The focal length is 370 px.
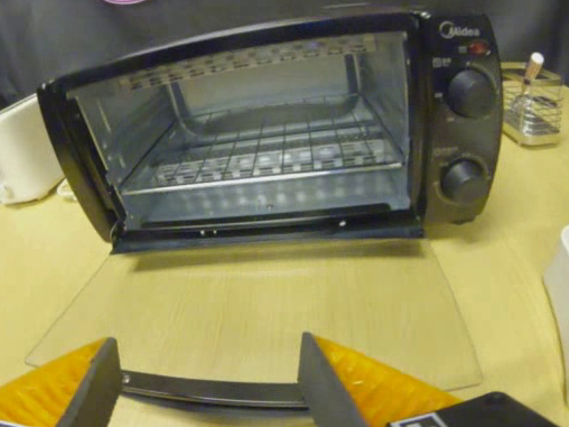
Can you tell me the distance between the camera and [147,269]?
0.34 meters

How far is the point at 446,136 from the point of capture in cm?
24.1

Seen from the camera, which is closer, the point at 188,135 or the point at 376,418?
the point at 376,418

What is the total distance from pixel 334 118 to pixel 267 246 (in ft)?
0.75

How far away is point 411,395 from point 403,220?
210 millimetres

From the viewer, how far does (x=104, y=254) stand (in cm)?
37.7

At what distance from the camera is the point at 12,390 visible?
0.08 m

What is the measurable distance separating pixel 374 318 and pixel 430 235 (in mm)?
111

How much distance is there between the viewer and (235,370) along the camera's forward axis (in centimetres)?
23.4

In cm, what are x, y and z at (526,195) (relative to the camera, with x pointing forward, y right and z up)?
(33.3, 26.6, 1.8)

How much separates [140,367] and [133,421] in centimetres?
5.4

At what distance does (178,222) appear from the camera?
0.33 m

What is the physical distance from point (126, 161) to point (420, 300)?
11.50 inches

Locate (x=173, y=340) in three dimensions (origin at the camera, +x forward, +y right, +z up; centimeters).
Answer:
(26.5, -8.4, -11.6)

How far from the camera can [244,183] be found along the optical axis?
328 millimetres

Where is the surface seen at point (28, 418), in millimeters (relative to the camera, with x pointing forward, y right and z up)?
(68, -66, -68)

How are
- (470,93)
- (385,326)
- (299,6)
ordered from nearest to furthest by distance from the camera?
(470,93)
(385,326)
(299,6)

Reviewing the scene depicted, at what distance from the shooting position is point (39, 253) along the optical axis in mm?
399

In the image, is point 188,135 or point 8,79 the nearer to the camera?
point 188,135

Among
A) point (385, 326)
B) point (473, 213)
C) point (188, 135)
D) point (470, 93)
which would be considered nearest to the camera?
point (470, 93)

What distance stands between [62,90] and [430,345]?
35.4 centimetres

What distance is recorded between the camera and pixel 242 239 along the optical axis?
31.7cm
